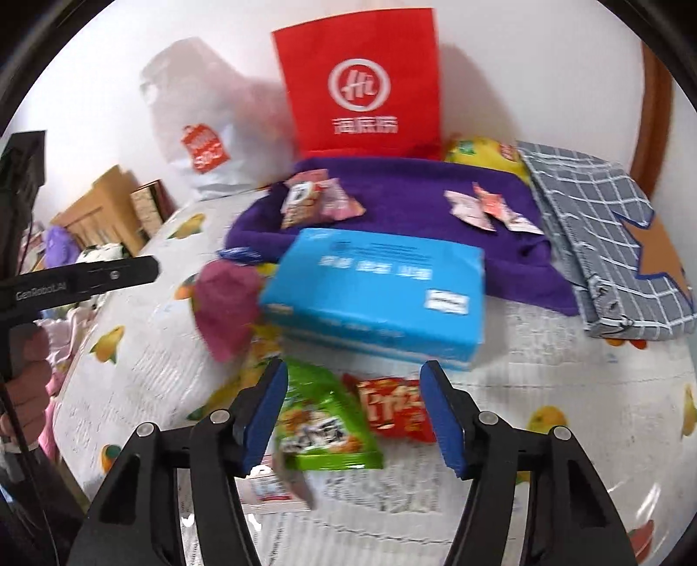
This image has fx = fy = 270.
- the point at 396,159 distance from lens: 35.8 centimeters
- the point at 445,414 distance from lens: 7.4 centimeters
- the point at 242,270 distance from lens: 21.8 centimeters
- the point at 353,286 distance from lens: 18.0 centimeters
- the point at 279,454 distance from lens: 14.3 centimeters
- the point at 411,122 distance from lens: 31.4 centimeters
